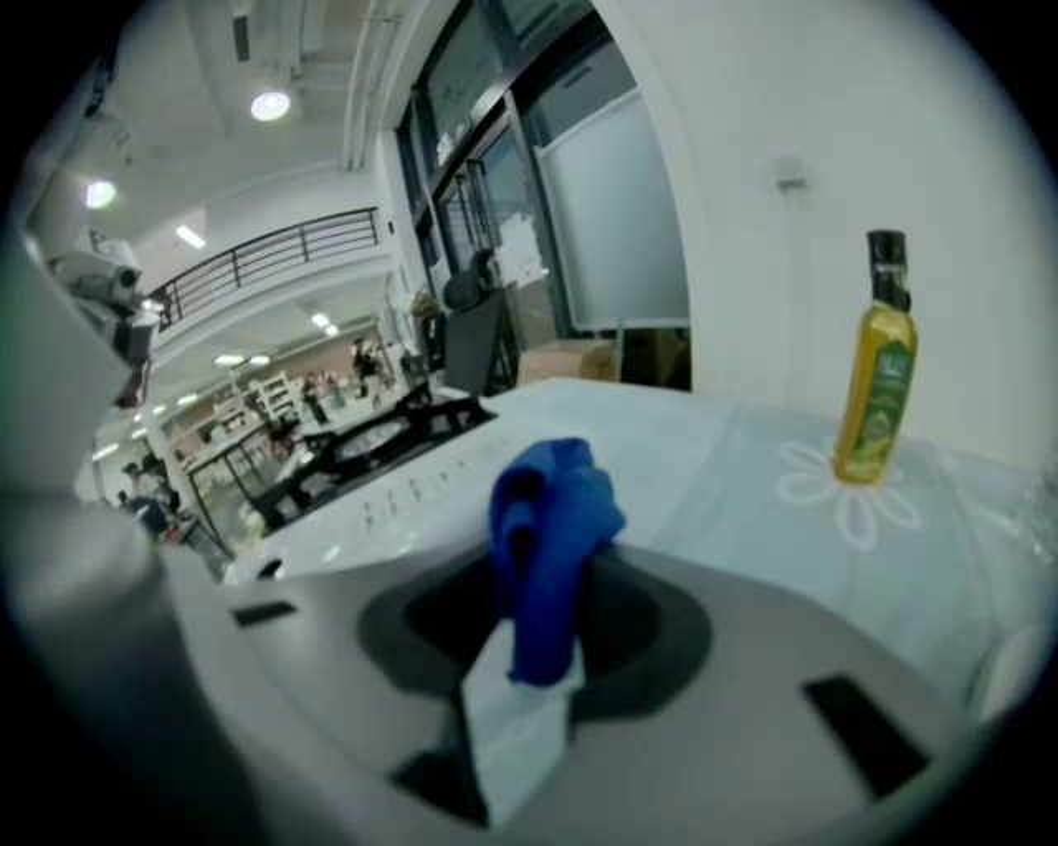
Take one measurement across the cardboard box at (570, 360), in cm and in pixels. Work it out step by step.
Physical size ~ 51.1 cm
Endpoints: (520, 364), (614, 358)
Size in pixels = sqrt((614 - 520)**2 + (364 - 358)**2) = 94 px
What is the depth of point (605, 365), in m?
1.184
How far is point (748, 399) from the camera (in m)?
0.693
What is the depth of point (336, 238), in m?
3.108
